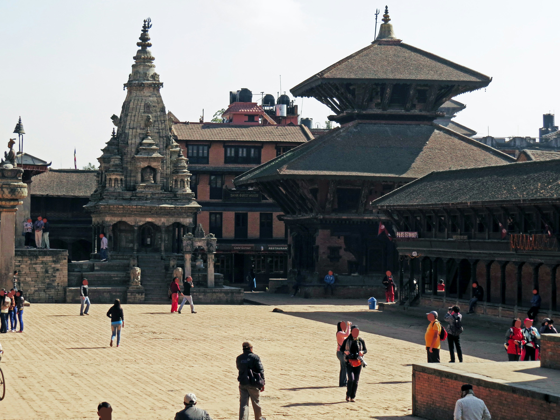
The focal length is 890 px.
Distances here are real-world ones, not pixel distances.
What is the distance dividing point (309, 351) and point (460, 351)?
6.05 metres

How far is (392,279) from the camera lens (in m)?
50.8

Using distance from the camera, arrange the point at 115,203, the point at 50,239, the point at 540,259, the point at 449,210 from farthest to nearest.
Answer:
1. the point at 50,239
2. the point at 115,203
3. the point at 449,210
4. the point at 540,259

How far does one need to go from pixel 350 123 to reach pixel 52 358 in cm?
3538

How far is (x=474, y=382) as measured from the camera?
57.2 feet

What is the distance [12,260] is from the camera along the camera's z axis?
4359 cm

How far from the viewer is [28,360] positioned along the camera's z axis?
26.2 meters

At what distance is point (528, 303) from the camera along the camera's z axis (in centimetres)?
3644

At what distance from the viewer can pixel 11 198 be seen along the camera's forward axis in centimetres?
4319

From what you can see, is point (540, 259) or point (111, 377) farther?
point (540, 259)

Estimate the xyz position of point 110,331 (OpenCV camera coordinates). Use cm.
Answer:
(-635, 457, 3350)

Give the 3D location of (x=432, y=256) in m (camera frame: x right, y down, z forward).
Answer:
(7.23, 2.19, 42.41)

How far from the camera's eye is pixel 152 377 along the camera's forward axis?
23.6 m

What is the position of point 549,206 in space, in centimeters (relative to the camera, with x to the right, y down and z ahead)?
(1026, -14, 3403)

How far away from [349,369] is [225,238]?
51.4m

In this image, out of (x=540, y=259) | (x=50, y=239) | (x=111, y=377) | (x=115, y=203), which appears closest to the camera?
(x=111, y=377)

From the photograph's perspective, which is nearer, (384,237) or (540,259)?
(540,259)

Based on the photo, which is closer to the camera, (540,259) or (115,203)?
(540,259)

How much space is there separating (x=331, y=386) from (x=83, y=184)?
173ft

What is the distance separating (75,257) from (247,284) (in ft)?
45.5

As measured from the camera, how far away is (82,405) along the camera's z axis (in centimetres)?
1969

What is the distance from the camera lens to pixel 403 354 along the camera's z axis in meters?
28.6

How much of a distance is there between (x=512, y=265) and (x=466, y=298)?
13.0 ft
